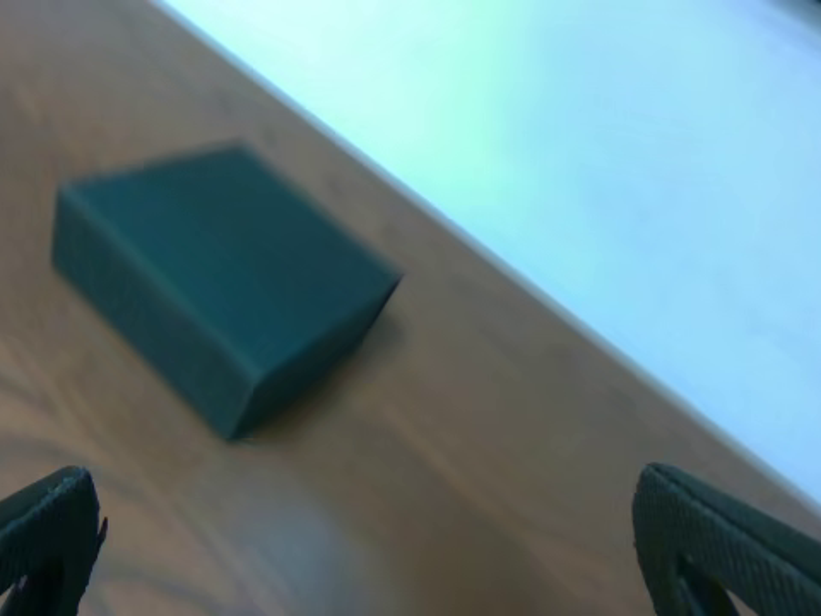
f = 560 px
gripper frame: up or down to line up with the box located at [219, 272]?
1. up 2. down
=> 2. down
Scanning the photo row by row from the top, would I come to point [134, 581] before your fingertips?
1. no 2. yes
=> 1. no
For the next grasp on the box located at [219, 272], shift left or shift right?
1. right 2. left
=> 2. left
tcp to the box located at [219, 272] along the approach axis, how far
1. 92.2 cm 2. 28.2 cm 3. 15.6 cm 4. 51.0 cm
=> 2. 28.2 cm
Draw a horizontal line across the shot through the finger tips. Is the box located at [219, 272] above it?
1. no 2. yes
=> 2. yes
